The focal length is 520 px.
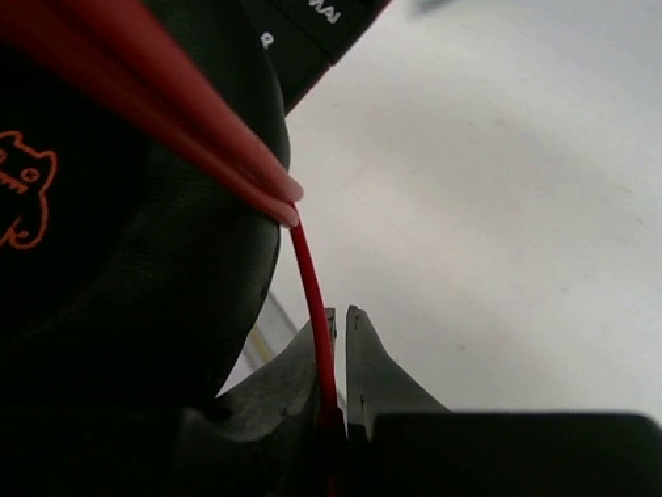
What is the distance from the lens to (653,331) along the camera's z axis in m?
0.249

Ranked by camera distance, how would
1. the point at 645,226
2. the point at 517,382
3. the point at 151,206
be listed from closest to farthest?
the point at 151,206 → the point at 517,382 → the point at 645,226

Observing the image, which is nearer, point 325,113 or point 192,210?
point 192,210

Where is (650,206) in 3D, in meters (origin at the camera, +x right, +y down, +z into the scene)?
(0.186, -0.025, 0.287)

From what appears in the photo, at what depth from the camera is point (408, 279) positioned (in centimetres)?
31.8

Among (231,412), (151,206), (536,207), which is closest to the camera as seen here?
(231,412)

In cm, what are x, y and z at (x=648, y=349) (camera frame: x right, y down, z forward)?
(15.9, 5.0, 24.5)

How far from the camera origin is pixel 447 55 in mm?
427

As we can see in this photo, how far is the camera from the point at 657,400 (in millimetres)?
231

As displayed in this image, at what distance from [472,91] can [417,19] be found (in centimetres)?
12.1

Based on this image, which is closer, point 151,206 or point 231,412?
point 231,412

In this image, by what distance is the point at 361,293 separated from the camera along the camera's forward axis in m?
0.325

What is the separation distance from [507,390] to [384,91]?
0.270 meters

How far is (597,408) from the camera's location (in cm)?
23.9

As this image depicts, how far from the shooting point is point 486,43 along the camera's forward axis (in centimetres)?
41.8

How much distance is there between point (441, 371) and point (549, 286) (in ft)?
0.257

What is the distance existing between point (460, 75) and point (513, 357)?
241 mm

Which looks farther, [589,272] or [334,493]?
[589,272]

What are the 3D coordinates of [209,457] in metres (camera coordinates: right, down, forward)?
(-0.010, 0.017, 0.041)

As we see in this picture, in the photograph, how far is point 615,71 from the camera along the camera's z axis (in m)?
0.353

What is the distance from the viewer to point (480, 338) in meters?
0.280

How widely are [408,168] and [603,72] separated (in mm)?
155

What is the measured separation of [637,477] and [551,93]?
0.383 m
